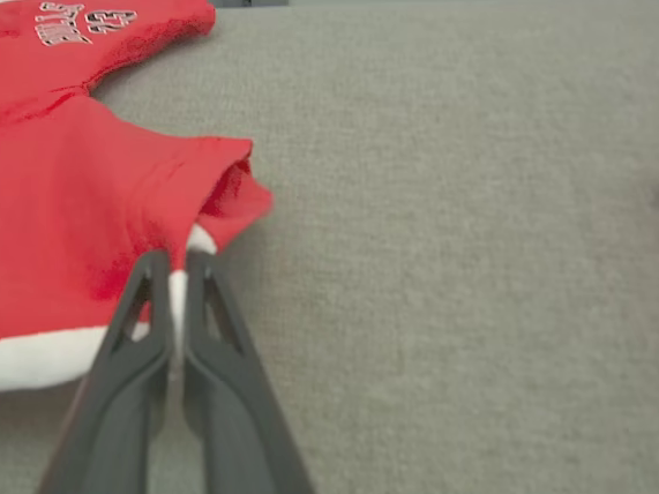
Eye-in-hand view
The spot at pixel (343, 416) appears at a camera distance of 174 mm.
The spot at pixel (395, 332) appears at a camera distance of 192 mm.
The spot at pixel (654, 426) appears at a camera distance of 182 mm.
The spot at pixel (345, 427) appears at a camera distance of 172 mm.
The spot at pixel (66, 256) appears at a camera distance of 186 mm.
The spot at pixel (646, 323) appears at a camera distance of 202 mm.
